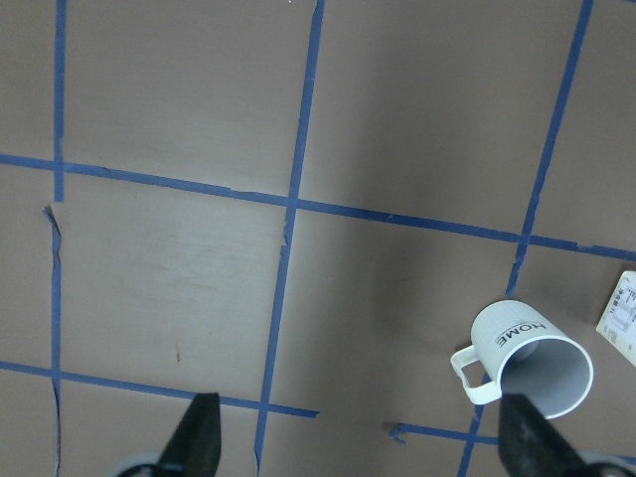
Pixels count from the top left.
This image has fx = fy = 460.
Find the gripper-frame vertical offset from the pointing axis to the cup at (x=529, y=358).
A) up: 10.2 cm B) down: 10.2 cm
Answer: B) down: 10.2 cm
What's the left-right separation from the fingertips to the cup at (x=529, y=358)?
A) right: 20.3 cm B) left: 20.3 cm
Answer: A) right: 20.3 cm
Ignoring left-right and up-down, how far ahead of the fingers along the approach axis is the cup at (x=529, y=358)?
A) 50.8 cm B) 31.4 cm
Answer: B) 31.4 cm
